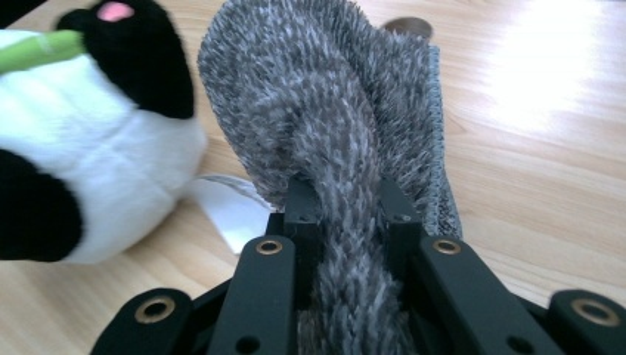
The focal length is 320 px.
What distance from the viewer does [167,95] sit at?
0.622ft

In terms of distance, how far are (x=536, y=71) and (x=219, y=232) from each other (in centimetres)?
26.9

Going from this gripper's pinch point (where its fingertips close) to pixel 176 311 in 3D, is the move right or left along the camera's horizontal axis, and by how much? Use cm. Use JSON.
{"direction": "left", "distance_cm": 3.3}

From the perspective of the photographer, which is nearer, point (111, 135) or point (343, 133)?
point (343, 133)

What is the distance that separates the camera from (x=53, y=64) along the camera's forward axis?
0.582 feet

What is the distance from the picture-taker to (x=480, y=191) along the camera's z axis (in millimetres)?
204

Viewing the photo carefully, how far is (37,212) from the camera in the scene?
0.501 ft

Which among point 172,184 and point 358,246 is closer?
point 358,246

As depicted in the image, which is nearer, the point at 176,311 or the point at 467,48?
the point at 176,311

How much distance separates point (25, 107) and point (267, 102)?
14.0cm

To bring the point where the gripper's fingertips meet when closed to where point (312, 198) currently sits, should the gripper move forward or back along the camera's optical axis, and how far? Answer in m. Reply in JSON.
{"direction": "back", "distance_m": 0.025}

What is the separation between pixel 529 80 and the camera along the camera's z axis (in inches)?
9.67

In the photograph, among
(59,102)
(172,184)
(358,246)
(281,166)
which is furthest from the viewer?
(172,184)

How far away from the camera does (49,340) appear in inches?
7.83

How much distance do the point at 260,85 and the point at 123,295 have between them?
0.584 feet

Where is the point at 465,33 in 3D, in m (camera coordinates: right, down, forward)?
(0.139, -0.130, 0.288)

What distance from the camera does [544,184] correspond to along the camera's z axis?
7.82 inches

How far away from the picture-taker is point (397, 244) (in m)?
0.076

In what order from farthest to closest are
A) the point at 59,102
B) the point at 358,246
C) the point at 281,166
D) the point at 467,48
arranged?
the point at 467,48, the point at 59,102, the point at 281,166, the point at 358,246

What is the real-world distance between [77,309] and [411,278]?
22.8 cm

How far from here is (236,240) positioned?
21.4cm

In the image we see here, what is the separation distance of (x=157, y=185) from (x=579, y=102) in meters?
0.293

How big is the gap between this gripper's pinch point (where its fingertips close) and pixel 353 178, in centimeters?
2.7

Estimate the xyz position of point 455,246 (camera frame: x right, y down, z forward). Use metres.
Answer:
(0.033, 0.016, 0.073)

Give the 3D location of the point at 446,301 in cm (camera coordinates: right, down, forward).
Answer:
(2.4, 2.2, 5.7)

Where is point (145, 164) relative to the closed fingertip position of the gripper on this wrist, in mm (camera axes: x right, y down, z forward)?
(-108, -14, 77)
